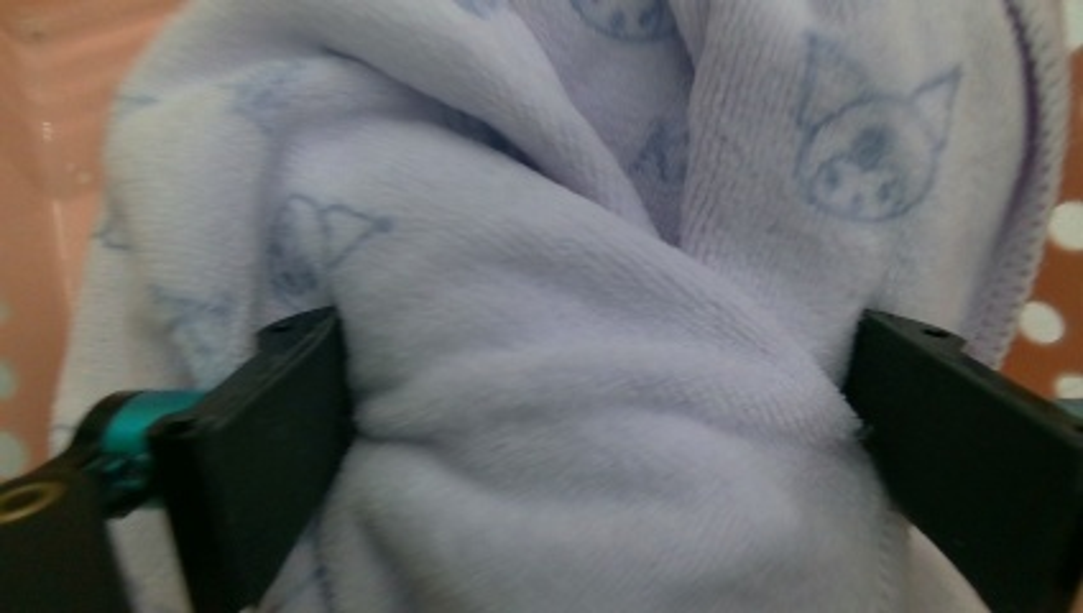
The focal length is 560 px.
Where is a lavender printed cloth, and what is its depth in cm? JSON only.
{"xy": [575, 384], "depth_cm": 8.0}
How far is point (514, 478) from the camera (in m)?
0.083
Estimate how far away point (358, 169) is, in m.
0.088
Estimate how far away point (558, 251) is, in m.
0.083
